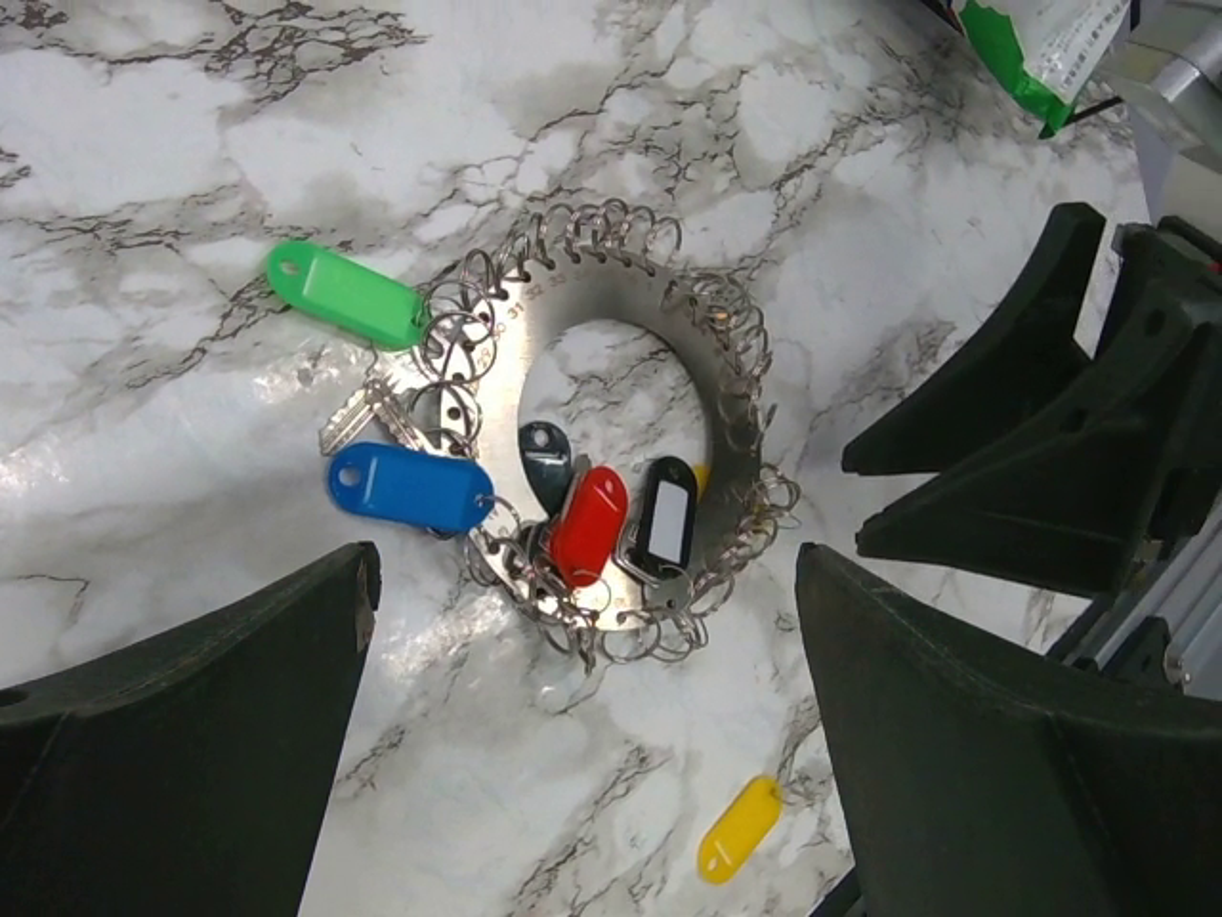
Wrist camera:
After rotating the image a quarter turn to the right, would the green key located at (325,285) sit above or below the red key located at (587,530)? above
An arm moving in from the image's right side grabs the first object it reaches horizontally. Which is it, the yellow key located at (753,812) or the green key located at (325,285)? the yellow key
Trimming the image from the bottom edge upward, which of the blue key located at (384,482) or the green key located at (325,285) stays visible longer? the green key
A cursor meant for the red key located at (587,530) was placed on the blue key located at (384,482) by mistake. Which direction, as seen in this photo, corrects it: right or left? right
If something were placed exactly halfway between the blue key located at (384,482) and the yellow key located at (753,812), would it appear to the right of the blue key located at (384,482)? yes
